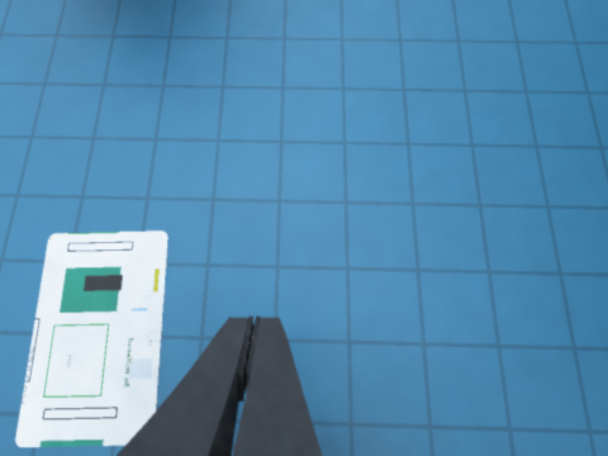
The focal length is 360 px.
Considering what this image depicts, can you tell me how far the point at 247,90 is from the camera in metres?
0.182

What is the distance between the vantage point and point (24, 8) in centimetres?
19.1

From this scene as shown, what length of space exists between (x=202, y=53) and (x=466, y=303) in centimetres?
17.8

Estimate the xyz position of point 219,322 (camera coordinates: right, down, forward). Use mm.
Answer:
(-36, 40, 150)

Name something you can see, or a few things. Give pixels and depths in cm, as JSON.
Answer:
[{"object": "card", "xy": [95, 340], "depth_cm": 14.5}]

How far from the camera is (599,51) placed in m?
0.198

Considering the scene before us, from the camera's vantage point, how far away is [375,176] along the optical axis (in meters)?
0.172

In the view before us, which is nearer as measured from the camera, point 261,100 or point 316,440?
point 316,440

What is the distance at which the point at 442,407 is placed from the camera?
0.479 ft

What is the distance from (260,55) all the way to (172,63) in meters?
0.046

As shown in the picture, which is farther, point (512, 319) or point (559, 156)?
point (559, 156)

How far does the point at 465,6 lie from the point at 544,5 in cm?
4.3

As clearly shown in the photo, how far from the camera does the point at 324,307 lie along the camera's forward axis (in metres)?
0.154

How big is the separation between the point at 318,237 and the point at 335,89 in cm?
7.9

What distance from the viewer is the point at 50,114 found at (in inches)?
6.84

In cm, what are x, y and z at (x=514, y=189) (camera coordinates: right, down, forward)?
(9.8, -1.8, 17.4)

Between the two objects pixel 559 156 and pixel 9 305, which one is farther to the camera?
pixel 559 156

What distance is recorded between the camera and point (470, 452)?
142mm
